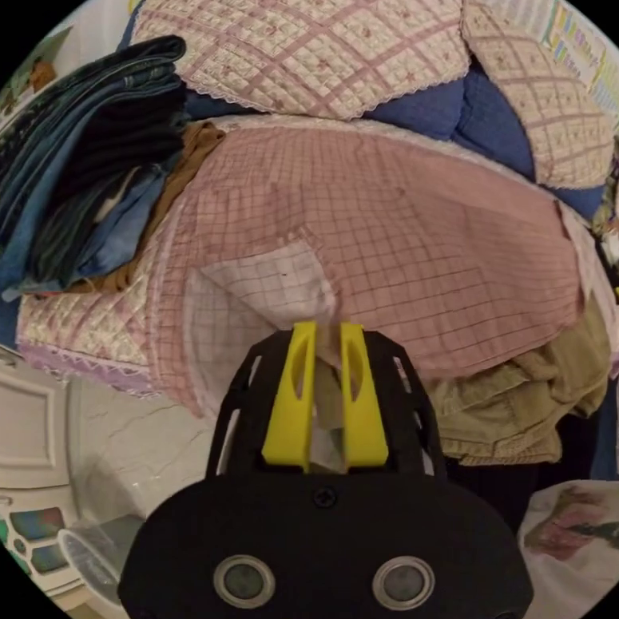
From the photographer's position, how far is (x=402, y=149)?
1.453 feet

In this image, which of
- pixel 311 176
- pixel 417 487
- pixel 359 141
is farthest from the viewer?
pixel 359 141

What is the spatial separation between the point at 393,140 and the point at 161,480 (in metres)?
1.80

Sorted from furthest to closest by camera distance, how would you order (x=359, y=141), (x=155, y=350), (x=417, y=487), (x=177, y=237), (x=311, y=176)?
1. (x=359, y=141)
2. (x=311, y=176)
3. (x=177, y=237)
4. (x=155, y=350)
5. (x=417, y=487)

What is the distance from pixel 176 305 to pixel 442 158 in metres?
0.68

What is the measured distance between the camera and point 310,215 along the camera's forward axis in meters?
0.31

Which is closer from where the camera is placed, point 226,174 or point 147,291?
point 147,291

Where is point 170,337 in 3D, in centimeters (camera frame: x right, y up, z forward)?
(-16.4, -3.0, 23.6)

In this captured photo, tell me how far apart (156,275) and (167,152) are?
11.98 inches

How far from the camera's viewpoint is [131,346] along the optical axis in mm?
240

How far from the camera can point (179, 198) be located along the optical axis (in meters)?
0.34

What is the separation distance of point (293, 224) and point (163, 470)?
143.6cm

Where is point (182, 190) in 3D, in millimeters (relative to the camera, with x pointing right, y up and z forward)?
(-240, 224, 354)

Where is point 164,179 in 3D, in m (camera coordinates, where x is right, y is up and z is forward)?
(-0.293, 0.261, 0.357)

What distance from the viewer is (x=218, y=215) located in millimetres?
295

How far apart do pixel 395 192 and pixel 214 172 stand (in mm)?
336

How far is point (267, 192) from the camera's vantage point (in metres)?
0.33

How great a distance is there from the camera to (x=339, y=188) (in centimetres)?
34.8

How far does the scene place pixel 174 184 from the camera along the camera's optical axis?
36.3cm

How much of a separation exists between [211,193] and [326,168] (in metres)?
0.21

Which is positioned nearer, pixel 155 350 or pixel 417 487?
pixel 417 487

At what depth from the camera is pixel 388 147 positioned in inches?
17.38
